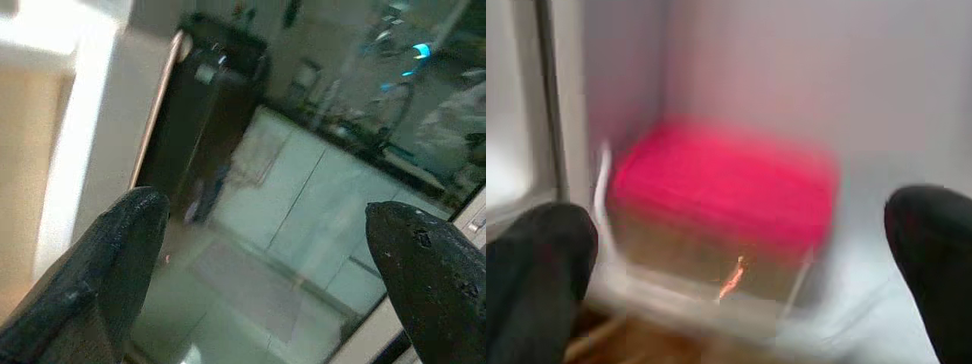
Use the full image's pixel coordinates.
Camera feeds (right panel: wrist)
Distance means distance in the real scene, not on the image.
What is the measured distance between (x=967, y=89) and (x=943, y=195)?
0.17 m

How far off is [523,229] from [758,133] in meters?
0.20

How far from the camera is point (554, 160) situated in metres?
0.35

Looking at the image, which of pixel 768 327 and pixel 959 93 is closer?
pixel 959 93

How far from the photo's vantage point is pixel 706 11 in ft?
0.81

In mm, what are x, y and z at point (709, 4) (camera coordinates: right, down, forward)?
(-10, -93, 245)

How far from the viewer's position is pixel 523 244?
0.235ft

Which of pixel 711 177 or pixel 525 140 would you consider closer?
pixel 711 177

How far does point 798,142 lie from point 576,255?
194mm

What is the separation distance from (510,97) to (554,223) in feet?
1.07

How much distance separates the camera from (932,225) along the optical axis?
0.278 ft

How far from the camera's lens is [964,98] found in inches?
9.18

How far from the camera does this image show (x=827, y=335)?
290mm

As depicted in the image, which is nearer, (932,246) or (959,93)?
(932,246)

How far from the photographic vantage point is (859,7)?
227 millimetres

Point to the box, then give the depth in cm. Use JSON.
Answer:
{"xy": [717, 204], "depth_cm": 25.6}

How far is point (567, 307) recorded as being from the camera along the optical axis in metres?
0.08

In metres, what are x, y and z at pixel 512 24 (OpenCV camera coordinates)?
(-0.154, -0.112, 0.328)
